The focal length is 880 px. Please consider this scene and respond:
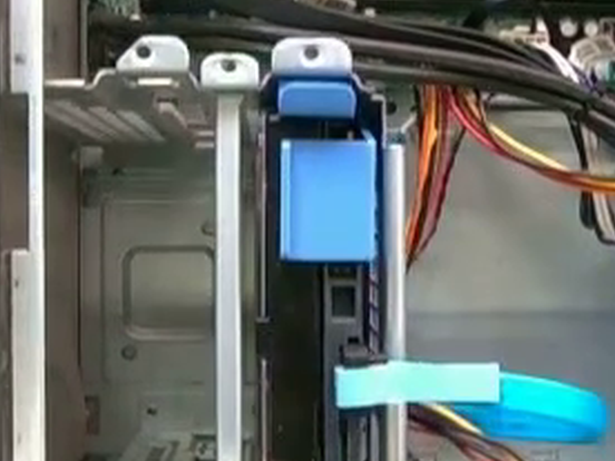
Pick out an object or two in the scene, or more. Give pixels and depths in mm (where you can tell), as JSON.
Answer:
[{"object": "disk", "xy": [310, 361], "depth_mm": 199}, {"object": "blue flat cable", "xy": [502, 408]}]

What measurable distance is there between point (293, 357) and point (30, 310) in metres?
0.057

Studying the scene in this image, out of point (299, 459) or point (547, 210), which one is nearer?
point (299, 459)

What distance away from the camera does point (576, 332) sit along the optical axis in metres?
0.360

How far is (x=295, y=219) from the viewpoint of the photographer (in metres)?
0.195

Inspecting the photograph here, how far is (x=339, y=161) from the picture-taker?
0.642 feet

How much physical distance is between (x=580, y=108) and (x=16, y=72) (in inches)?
6.87

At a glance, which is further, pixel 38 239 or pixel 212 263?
pixel 212 263

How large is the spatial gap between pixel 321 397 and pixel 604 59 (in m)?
0.196

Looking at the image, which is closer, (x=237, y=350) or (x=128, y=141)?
(x=237, y=350)

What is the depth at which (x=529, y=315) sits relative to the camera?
0.359m

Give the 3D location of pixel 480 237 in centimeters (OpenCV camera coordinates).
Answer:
(7.1, 0.3, 35.8)

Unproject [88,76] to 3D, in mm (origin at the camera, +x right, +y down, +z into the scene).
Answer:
(-80, -56, 326)

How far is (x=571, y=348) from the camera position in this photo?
1.179ft

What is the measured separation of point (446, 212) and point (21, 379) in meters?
0.213

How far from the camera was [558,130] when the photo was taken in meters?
0.353

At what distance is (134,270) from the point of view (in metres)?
0.347

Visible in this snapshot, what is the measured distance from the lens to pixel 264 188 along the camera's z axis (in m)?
0.199
